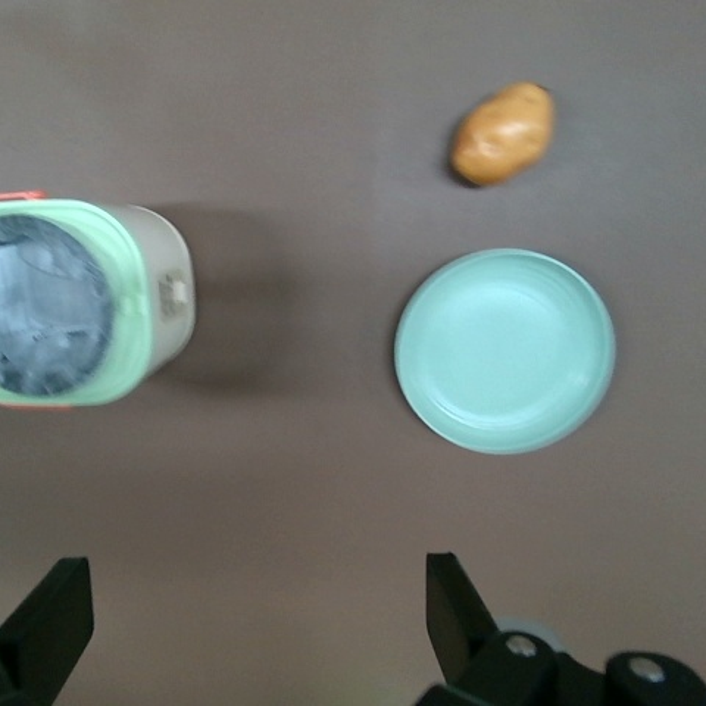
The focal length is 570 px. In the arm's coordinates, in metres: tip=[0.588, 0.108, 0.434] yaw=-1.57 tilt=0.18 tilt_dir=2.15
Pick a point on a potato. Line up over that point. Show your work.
Potato: at (505, 136)
Spot straight below the gripper: (358, 310)
Error right in the image ≈ 0.125 m
Error up in the image ≈ 0.154 m
Image right, in the arm's axes = (cos(yaw), sin(yaw)) = (cos(-1.57), sin(-1.57)) = (0.001, -1.000)
Image up, in the arm's axes = (-sin(yaw), cos(yaw)) = (1.000, 0.001)
Move = error right * image right + error up * image up = 0.125 * (0.001, -1.000) + 0.154 * (1.000, 0.001) = (0.154, -0.125) m
Target = tip + move = (0.588, 0.108) + (0.154, -0.125) = (0.742, -0.017) m
Length of the move = sqrt(0.154^2 + (-0.125)^2) = 0.198 m
Lined up already (within 0.02 m)? 0.198 >= 0.02, so no
